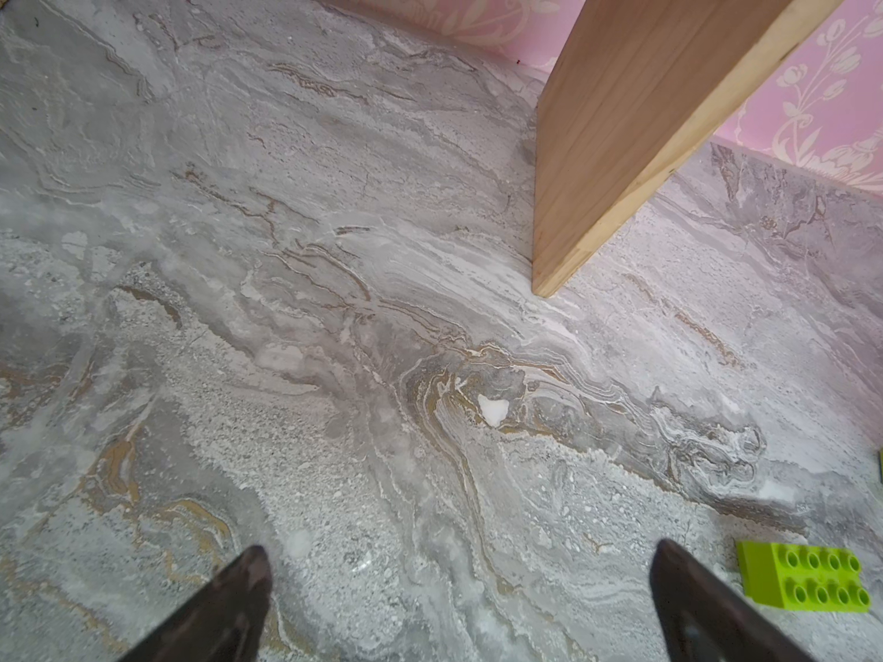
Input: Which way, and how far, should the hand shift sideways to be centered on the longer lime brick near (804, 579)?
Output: right 198 mm
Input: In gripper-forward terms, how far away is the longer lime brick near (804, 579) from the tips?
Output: 80 mm
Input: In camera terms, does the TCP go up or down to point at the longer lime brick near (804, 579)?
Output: down
